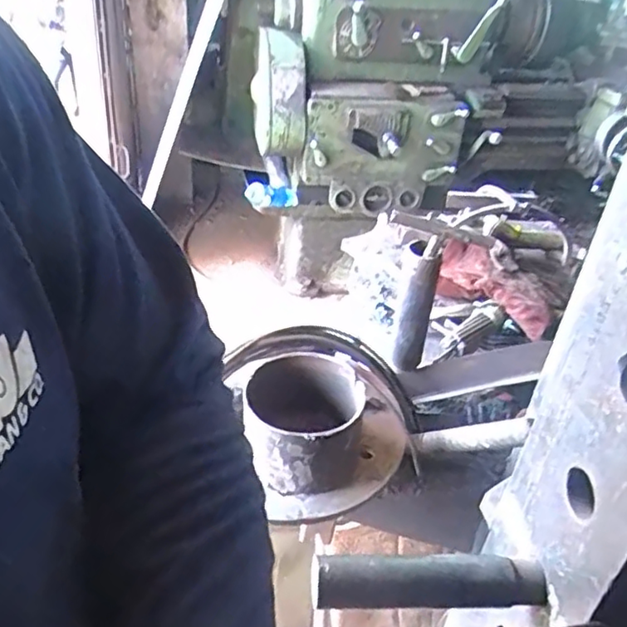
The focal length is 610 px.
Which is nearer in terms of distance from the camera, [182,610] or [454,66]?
[182,610]

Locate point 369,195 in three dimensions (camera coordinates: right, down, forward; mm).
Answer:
(192, -406, 2097)

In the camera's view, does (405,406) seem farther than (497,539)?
Yes

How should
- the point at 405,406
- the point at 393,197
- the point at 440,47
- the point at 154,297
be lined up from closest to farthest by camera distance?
the point at 154,297 < the point at 405,406 < the point at 440,47 < the point at 393,197

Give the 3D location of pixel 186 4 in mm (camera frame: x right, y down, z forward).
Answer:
(-489, -1190, 2327)

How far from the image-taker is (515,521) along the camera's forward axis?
1.604 ft

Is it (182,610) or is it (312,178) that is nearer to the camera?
(182,610)

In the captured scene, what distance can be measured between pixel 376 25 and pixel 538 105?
0.65 m

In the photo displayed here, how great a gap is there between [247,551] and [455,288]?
0.66 meters

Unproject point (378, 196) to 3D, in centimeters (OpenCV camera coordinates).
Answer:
(22.0, -39.7, 206.7)

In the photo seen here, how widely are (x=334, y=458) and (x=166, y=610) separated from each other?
1.299 feet

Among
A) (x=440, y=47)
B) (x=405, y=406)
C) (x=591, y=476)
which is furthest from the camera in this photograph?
(x=440, y=47)

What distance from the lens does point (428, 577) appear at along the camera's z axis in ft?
1.36

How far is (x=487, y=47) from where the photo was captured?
2.26 meters

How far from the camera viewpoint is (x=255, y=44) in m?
1.96

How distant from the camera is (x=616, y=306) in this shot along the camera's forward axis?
0.34 meters

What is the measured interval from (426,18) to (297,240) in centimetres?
89.8

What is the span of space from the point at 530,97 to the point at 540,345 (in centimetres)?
163.2

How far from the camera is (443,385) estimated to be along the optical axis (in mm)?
732

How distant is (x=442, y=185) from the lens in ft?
6.84

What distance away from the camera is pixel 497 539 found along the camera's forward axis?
0.50 meters

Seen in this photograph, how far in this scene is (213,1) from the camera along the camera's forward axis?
2.28 m

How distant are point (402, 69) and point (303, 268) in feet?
2.71
